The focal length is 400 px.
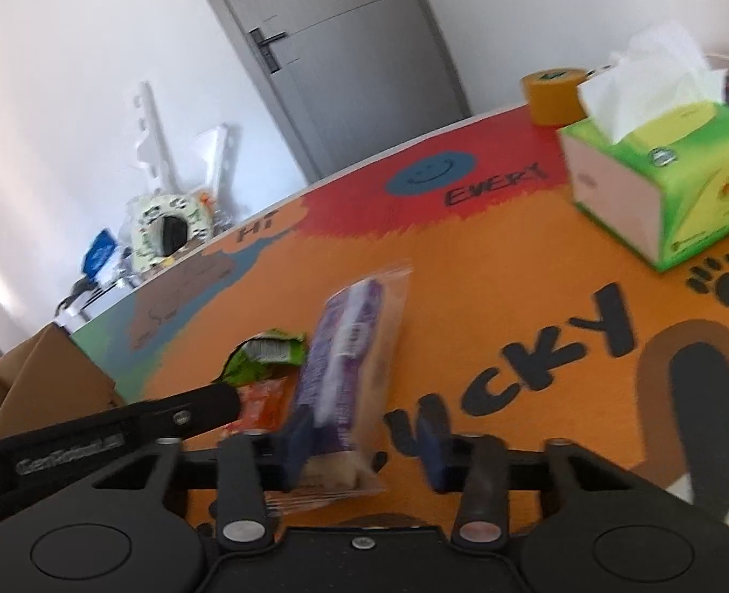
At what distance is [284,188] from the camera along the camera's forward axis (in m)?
1.876

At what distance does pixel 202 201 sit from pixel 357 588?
1.741 meters

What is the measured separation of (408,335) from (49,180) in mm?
2265

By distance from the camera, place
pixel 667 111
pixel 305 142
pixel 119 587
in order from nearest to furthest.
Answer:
pixel 119 587 → pixel 667 111 → pixel 305 142

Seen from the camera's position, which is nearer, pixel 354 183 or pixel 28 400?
pixel 28 400

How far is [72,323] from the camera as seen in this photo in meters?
1.879

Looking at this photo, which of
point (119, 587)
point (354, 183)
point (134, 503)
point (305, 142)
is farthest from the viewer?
point (305, 142)

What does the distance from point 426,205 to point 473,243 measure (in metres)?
0.085

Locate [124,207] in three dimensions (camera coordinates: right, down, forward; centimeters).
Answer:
(-122.1, -47.2, 176.3)

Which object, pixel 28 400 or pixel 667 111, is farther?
pixel 28 400

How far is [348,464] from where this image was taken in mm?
126

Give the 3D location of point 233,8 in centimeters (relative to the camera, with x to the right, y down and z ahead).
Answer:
(-57.0, -127.3, 137.1)

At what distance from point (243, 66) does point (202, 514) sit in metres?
1.832

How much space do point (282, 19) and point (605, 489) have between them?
1.910 m

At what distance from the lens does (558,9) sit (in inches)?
28.55

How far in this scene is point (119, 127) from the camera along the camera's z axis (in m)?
1.550

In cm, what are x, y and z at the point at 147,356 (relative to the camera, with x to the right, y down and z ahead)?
(-21.2, 5.6, 35.1)

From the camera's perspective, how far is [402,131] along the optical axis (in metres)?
1.820

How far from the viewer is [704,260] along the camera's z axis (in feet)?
0.550

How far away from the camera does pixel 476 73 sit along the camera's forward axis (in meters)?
1.470

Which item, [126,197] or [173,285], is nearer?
[173,285]

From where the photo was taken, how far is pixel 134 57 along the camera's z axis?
138.7 centimetres

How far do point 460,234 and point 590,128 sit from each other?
121mm
